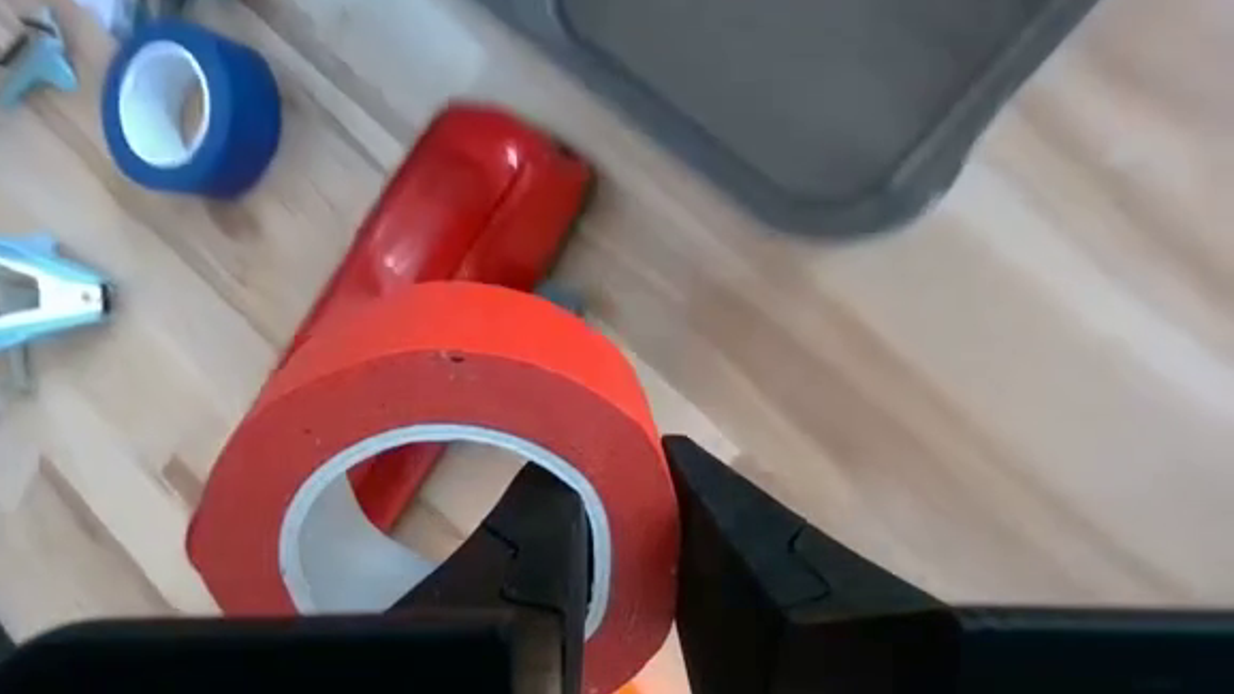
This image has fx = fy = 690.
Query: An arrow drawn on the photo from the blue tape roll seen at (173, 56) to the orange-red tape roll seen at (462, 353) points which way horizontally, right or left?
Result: Right.
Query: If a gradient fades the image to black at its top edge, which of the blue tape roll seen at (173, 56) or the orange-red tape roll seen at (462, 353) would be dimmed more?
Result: The blue tape roll.
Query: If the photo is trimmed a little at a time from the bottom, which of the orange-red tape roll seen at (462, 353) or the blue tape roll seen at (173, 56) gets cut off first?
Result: The orange-red tape roll.
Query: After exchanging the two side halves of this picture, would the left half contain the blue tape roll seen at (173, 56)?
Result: No.
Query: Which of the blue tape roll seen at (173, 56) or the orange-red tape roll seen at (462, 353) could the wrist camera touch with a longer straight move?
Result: The blue tape roll.
